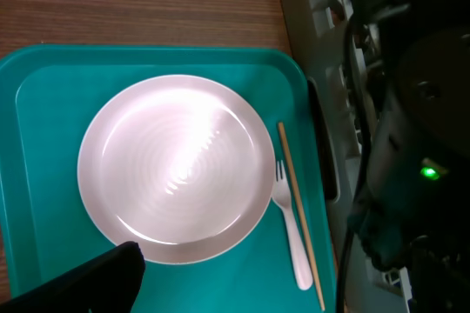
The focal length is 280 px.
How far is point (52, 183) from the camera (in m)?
0.25
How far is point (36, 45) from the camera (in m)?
0.24
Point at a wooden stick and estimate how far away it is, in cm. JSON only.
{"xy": [280, 124], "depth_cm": 33.8}
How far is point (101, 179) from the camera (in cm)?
25.9
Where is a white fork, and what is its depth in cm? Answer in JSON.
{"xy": [280, 191], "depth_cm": 33.1}
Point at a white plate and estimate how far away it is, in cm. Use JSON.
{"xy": [177, 162], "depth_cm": 29.0}
